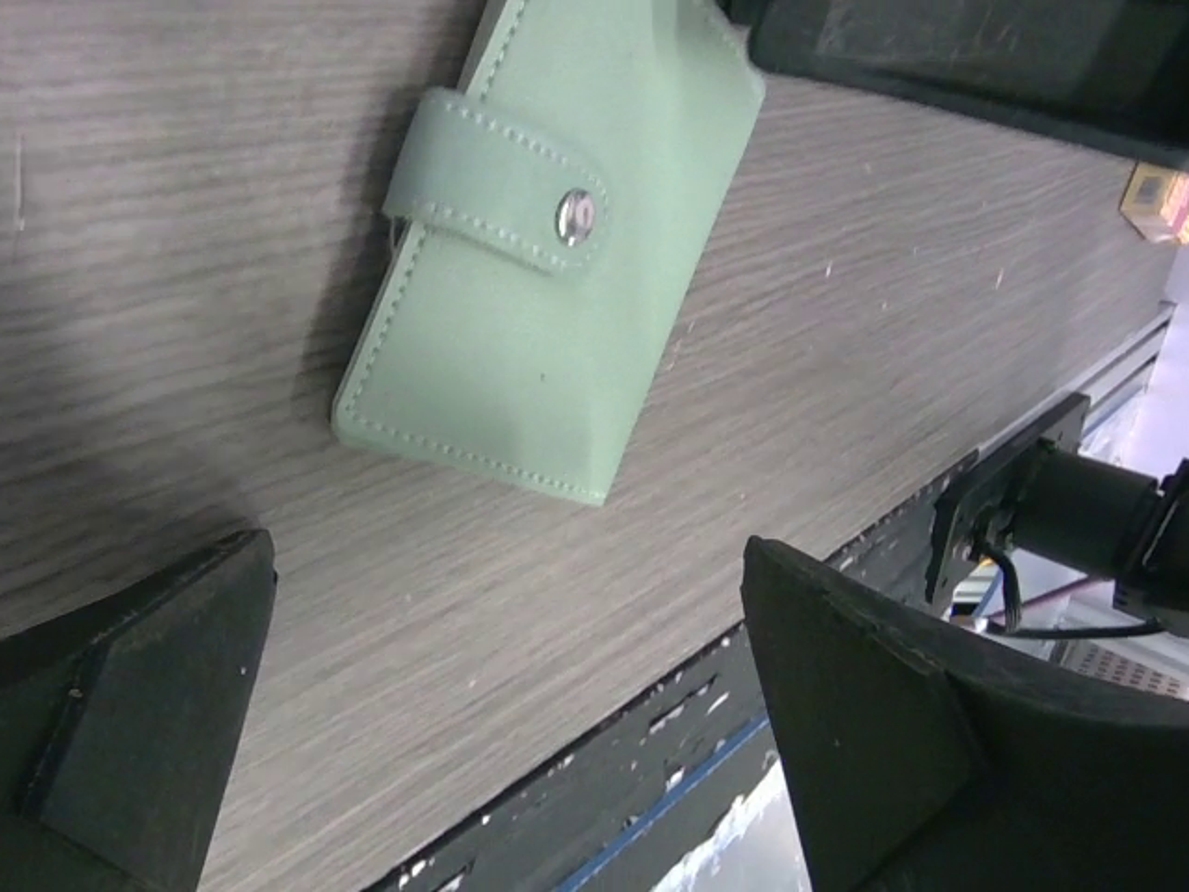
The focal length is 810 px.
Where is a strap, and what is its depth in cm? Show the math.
Position in the image: (493, 184)
Opposite edges: (485, 246), (527, 127)
Apparent size = sqrt((527 - 485)**2 + (246 - 127)**2) = 126 px
True size ~ 2.1 cm
Distance = focal length * true size / apparent size = 810 * 2.1 / 126 = 13.5 cm
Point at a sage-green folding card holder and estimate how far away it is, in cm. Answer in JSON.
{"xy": [569, 158], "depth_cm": 14.4}
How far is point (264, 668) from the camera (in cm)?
16.2
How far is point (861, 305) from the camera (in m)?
0.281
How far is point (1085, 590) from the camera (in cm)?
46.9
